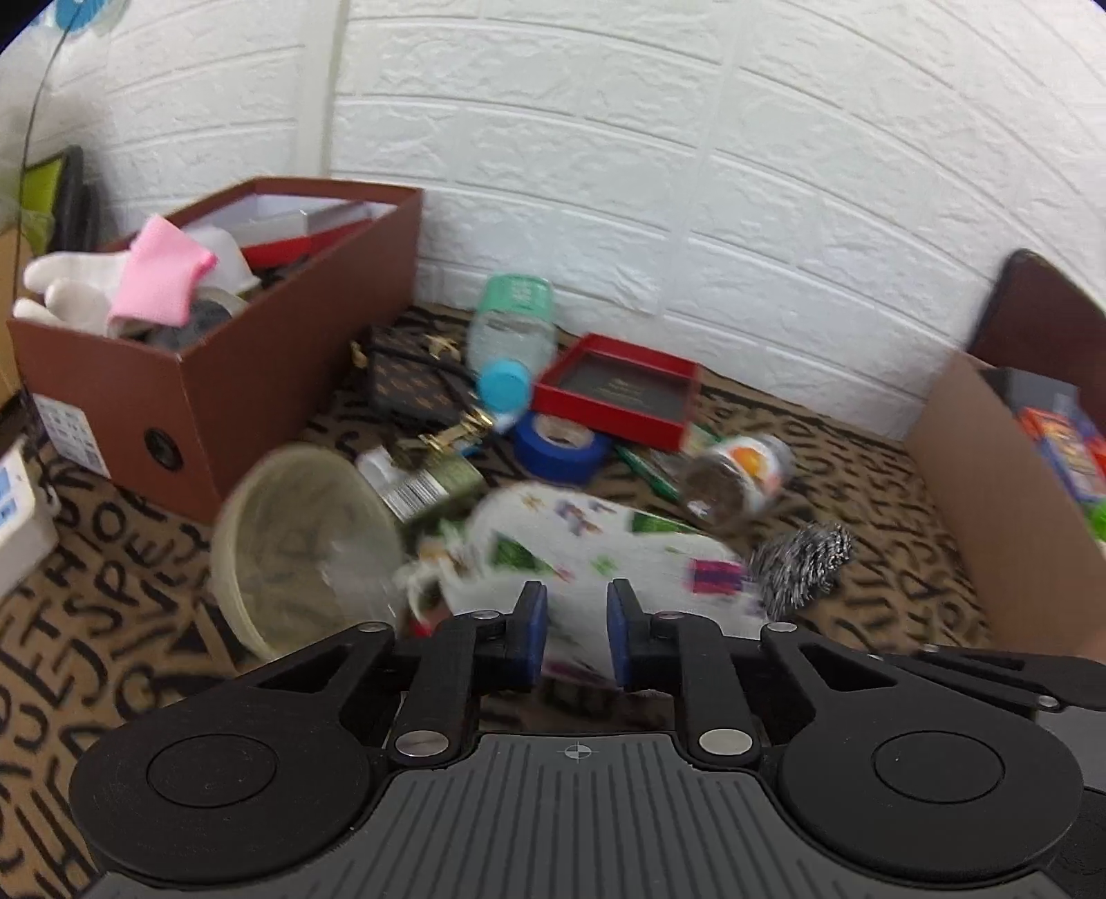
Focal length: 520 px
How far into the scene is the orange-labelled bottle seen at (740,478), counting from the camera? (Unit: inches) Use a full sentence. Seen from the camera, the orange-labelled bottle seen at (740,478) lies at a depth of 10.6 inches.
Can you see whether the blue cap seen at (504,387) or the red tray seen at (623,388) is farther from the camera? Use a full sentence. Ranking the blue cap seen at (504,387) and the red tray seen at (623,388) by depth, the farther comes out as the red tray.
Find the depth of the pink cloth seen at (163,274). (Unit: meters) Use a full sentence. The distance between the lens and the pink cloth seen at (163,274) is 0.198 meters.
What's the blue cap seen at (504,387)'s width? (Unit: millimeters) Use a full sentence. Width-wise, the blue cap seen at (504,387) comes in at 32 millimeters.
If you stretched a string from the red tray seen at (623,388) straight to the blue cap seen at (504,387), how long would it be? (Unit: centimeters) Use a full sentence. Taking depth into account, the red tray seen at (623,388) and the blue cap seen at (504,387) are 10.6 centimeters apart.
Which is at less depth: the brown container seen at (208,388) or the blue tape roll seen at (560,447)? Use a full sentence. The brown container seen at (208,388) and the blue tape roll seen at (560,447) differ in depth, and the closer of them is the brown container.
